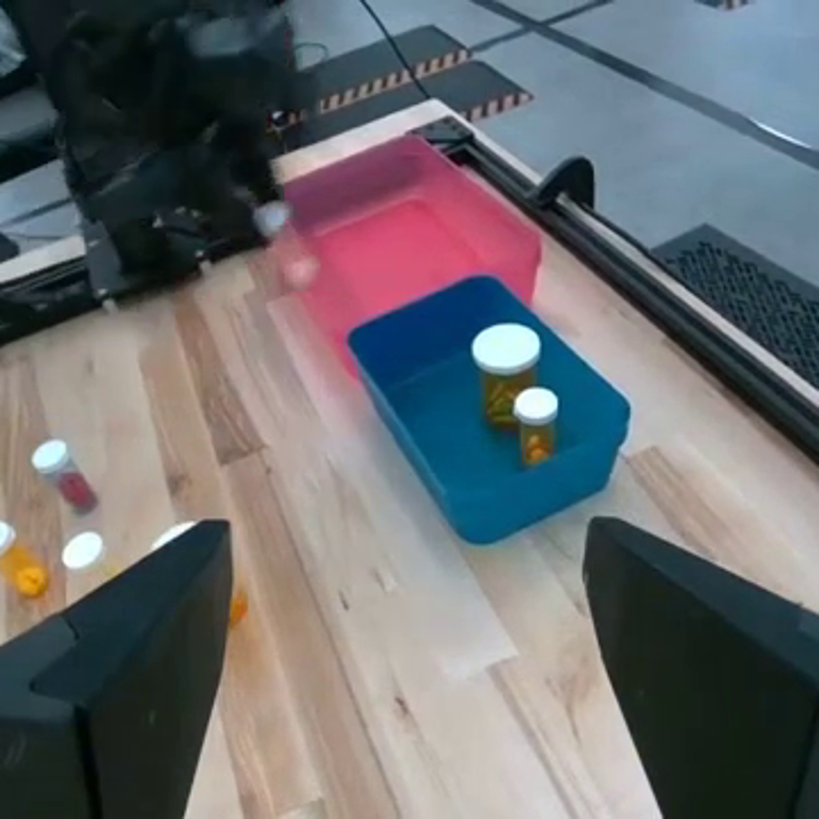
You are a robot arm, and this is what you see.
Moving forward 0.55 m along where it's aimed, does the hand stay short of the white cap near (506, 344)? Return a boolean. False
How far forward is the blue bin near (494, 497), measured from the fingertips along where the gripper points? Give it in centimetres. 30.2
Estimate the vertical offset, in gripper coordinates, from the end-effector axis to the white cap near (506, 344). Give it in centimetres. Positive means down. 7.9
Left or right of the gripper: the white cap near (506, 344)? right
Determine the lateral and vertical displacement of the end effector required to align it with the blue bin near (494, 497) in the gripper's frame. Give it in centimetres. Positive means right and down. 8.8, 14.8
